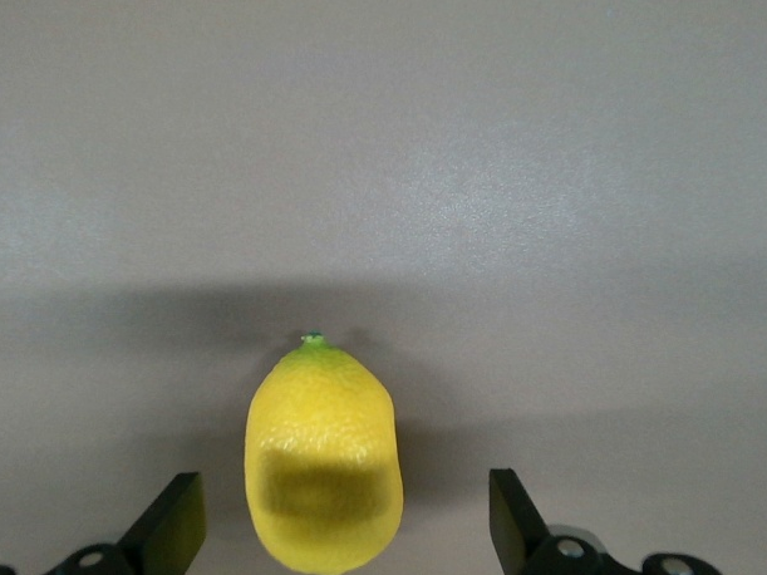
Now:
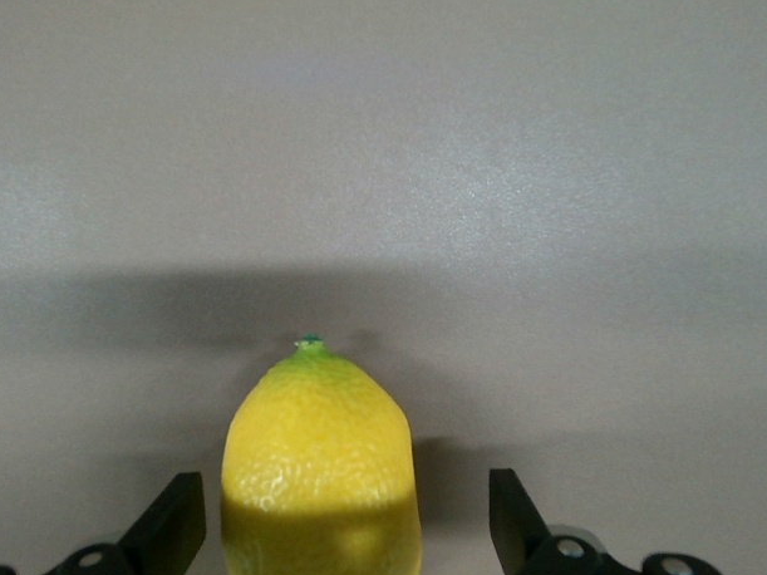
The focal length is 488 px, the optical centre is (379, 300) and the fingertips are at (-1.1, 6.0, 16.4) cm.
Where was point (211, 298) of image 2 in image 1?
[232, 302]
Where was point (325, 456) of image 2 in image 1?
[325, 421]
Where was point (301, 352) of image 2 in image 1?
[307, 344]
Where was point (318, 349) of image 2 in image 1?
[319, 342]
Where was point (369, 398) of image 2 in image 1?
[360, 379]
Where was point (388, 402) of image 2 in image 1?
[375, 382]
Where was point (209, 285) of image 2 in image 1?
[230, 292]
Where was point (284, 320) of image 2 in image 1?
[292, 320]
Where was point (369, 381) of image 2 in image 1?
[360, 366]
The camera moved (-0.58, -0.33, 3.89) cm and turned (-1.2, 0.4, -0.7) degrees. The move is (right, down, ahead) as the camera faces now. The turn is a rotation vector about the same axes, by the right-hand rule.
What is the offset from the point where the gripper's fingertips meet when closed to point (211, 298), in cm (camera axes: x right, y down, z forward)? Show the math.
Match in image 1: (232, 302)
Lens distortion: small
With the camera's turn undone = (232, 302) rotated by (1.2, -0.4, 0.7) degrees = (228, 290)
Disparity in x = 228 - 211 = 17 px
Pixels from centre = 228 - 379 = -151 px
Depth = (focal length × move right - pixels from centre × move ahead) / disparity = (488 × (-0.58) - (-151) × 3.89) / 17 = (-283.04 - (-587.39)) / 17 = 304.35 / 17 = 17.9 cm
Right of the camera = (x - centre x) × depth / focal length = (211 - 379) × 17.9 / 488 = -6.2 cm
Down from the camera = (y - centre y) × depth / focal length = (298 - 300) × 17.9 / 488 = -0.1 cm
Offset = (right, down, depth) - fingertips = (-6.2, -0.1, 17.9) - (-1.1, 6.0, 16.4) = (-5.1, -6.1, 1.5) cm
Is that point where the fingertips would close? no
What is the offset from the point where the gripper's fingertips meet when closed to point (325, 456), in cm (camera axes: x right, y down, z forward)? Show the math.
Match in image 1: (325, 421)
Lens distortion: small
With the camera's turn undone = (325, 421) rotated by (1.2, -0.4, 0.7) degrees = (320, 410)
Disparity in y = 410 - 456 = -46 px
Pixels from centre = 410 - 300 = 110 px
Depth = (focal length × move down - pixels from centre × move ahead) / disparity = (488 × (-0.33) - 110 × 3.89) / (-46) = (-161.04 - 427.9) / (-46) = -588.94 / (-46) = 12.8 cm
Right of the camera = (x - centre x) × depth / focal length = (325 - 379) × 12.8 / 488 = -1.4 cm
Down from the camera = (y - centre y) × depth / focal length = (456 - 300) × 12.8 / 488 = 4.1 cm
Offset = (right, down, depth) - fingertips = (-1.4, 4.1, 12.8) - (-1.1, 6.0, 16.4) = (-0.3, -1.9, -3.6) cm
Is that point where the fingertips would close? no
